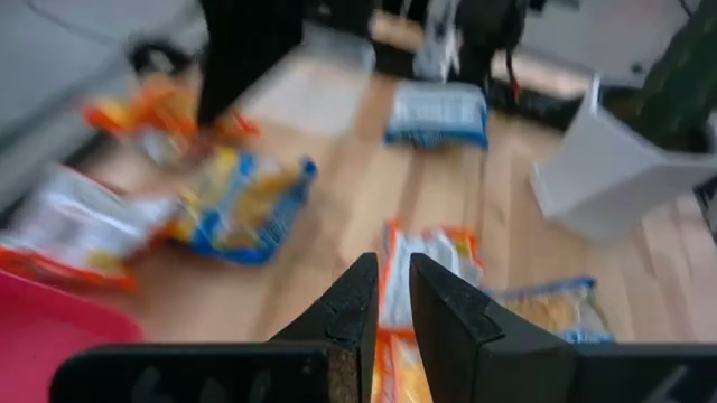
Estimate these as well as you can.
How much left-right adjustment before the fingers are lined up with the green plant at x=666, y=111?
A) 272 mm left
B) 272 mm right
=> B
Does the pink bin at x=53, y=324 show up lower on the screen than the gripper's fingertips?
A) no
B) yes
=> B
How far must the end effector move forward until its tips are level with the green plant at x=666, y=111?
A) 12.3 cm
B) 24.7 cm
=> B
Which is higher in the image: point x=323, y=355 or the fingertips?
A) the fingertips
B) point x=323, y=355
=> A
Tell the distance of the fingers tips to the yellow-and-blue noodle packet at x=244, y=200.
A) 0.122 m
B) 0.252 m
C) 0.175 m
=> B
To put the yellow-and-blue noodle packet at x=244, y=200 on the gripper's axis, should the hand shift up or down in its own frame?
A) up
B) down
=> B
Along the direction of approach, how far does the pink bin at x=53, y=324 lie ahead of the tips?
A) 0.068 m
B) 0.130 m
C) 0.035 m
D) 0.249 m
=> B
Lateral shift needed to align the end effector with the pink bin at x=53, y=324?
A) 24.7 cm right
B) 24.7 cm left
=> B
